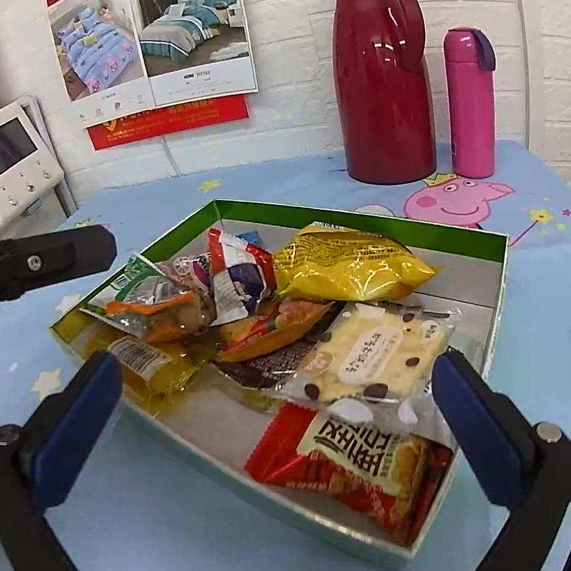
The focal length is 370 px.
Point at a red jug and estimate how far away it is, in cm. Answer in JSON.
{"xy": [382, 75], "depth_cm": 41.0}
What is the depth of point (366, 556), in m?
0.12
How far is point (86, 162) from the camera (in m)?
0.73
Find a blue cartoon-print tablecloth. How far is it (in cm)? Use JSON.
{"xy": [195, 552], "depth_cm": 15.1}
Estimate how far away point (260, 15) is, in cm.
50.2
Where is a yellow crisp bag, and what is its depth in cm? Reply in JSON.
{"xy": [352, 268], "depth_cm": 20.8}
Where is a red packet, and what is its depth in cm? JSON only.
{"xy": [352, 461], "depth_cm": 14.9}
